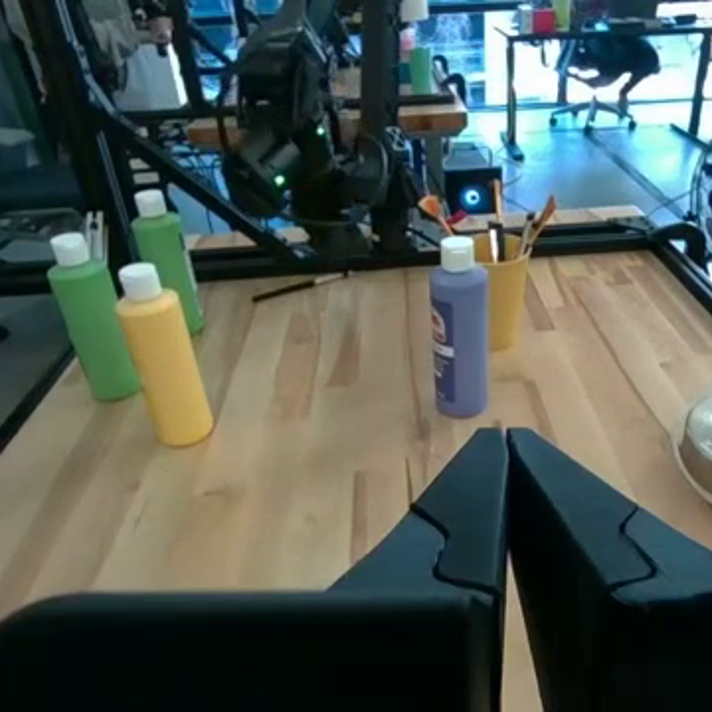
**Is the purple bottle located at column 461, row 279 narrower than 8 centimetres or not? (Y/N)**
Y

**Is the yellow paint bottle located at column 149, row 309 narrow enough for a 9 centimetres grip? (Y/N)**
Y

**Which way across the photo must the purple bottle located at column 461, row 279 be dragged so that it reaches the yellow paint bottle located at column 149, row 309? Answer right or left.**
Left

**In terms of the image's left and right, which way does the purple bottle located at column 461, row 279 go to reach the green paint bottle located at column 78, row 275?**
Left

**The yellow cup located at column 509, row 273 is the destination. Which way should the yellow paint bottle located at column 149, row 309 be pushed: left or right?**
Right

